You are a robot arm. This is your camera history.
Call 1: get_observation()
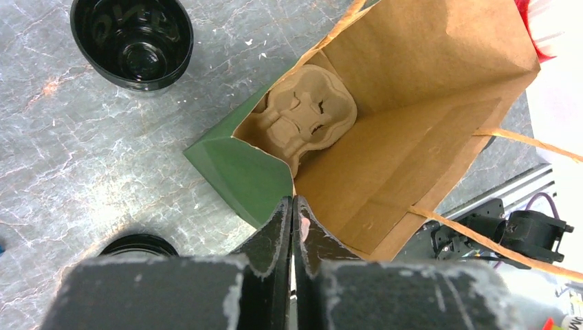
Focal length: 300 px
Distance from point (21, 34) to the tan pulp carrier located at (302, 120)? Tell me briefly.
Close to 31.1 cm.
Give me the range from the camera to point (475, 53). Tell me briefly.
It's 23.4 cm away.
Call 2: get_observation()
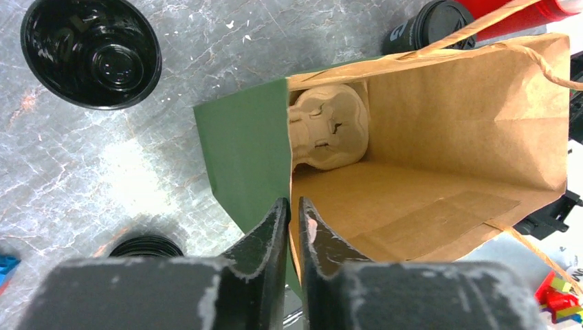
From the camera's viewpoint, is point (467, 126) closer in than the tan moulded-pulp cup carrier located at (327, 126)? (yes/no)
Yes.
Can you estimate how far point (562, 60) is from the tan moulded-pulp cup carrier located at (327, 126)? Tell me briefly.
Roughly 22.3 cm.
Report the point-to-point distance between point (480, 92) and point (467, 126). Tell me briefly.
It comes to 3.1 cm.
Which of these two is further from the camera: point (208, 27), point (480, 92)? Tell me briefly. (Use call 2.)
My answer is point (208, 27).
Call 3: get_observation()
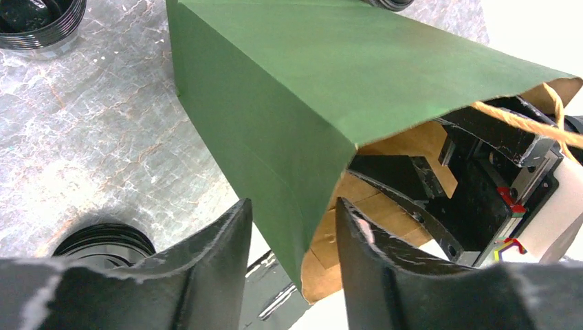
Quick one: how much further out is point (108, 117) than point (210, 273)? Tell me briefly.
22.4 cm.
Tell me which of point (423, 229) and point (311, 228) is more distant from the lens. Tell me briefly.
The more distant is point (423, 229).
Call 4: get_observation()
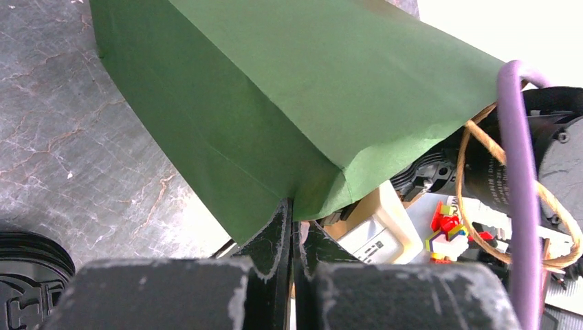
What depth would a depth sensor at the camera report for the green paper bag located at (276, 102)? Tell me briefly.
12.7 cm from the camera.
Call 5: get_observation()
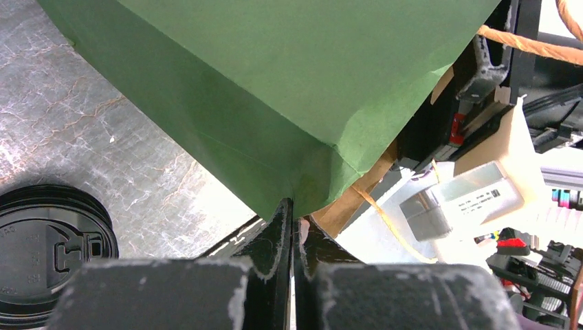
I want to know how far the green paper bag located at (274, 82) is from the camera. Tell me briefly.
The depth is 10.4 cm.
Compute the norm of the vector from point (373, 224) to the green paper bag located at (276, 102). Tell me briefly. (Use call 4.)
Best guess: 8.7 cm.
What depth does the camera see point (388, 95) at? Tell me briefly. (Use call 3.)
I'd estimate 12.5 cm.
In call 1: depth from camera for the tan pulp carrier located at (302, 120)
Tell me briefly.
I'd estimate 38.5 cm.
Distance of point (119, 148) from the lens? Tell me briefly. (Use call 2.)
Approximately 34.1 cm.
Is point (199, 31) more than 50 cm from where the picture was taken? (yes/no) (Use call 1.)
No.
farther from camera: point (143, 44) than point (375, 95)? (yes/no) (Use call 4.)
Yes.
